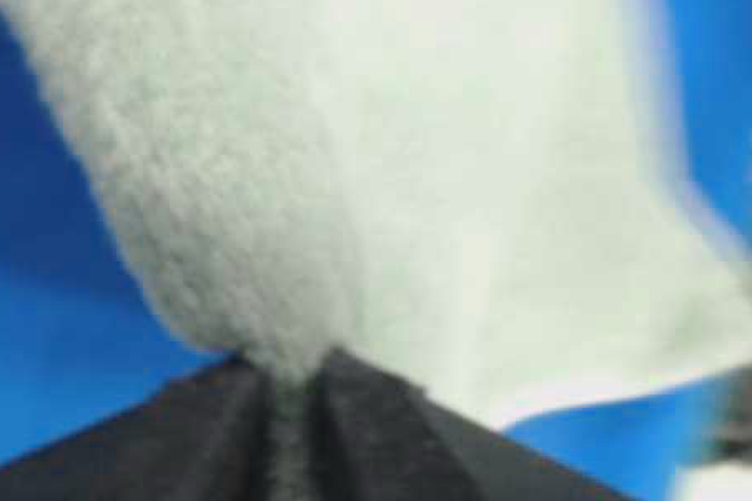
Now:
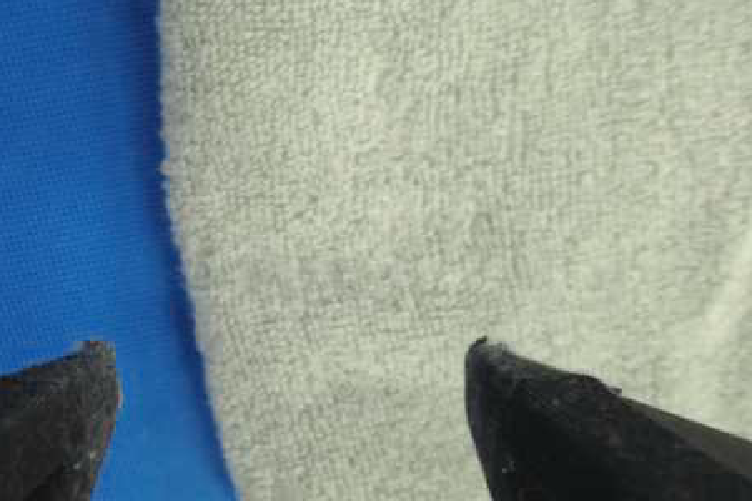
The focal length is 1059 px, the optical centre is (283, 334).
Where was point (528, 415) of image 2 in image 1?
on the gripper
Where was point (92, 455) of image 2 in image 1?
on the gripper
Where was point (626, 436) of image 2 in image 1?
on the gripper
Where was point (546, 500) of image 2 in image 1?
on the gripper
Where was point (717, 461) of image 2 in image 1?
on the gripper
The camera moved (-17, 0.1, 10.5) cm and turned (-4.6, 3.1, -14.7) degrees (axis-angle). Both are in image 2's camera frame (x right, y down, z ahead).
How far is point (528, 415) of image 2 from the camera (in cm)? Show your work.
In image 1: it moves with the camera, so can't triangulate
Estimated depth: about 13.3 cm
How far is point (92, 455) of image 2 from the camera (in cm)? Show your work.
In image 1: it moves with the camera, so can't triangulate
Estimated depth: about 15.4 cm
